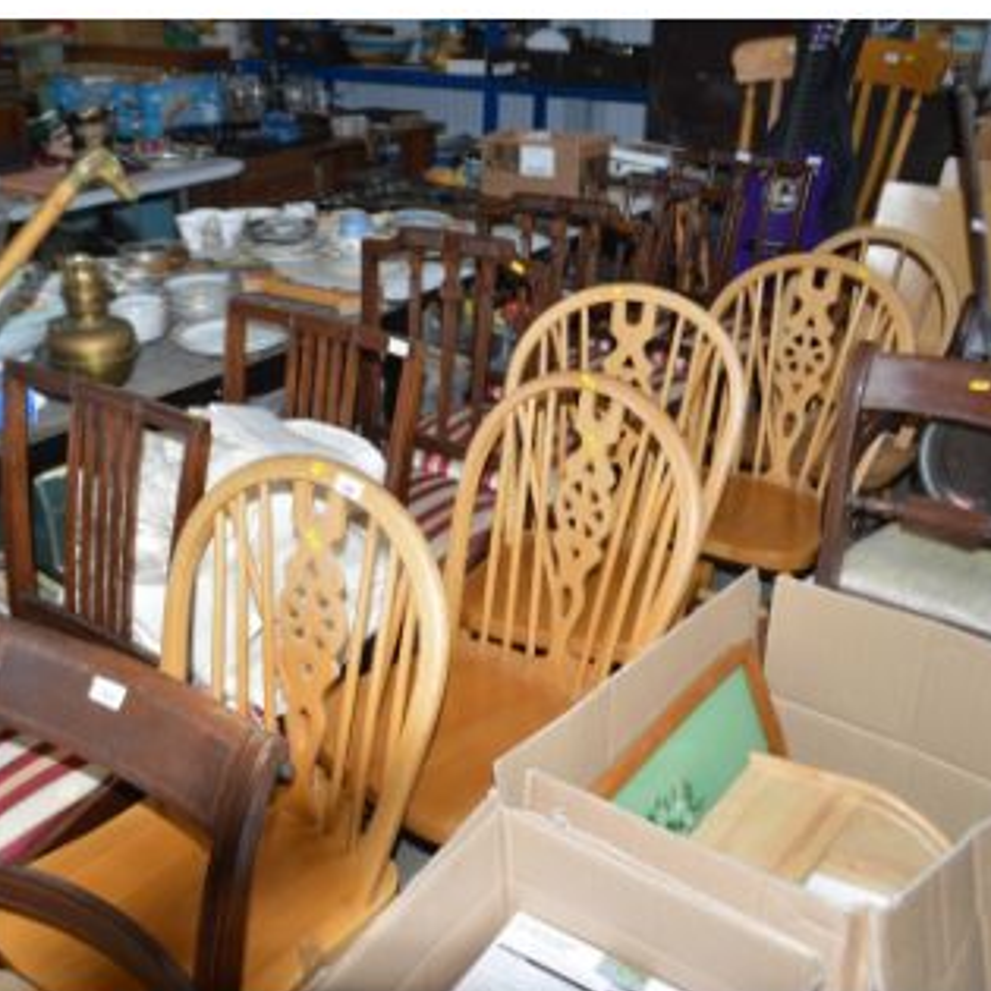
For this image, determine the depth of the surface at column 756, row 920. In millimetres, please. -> 1273 millimetres from the camera.
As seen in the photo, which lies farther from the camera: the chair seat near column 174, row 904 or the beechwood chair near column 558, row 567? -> The beechwood chair, by depth.
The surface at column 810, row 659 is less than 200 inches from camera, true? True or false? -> True.
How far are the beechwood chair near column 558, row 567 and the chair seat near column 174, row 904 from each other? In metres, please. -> I'd say 0.651 metres.
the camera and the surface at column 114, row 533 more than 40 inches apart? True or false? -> True.
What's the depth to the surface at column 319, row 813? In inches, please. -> Its depth is about 64.6 inches.
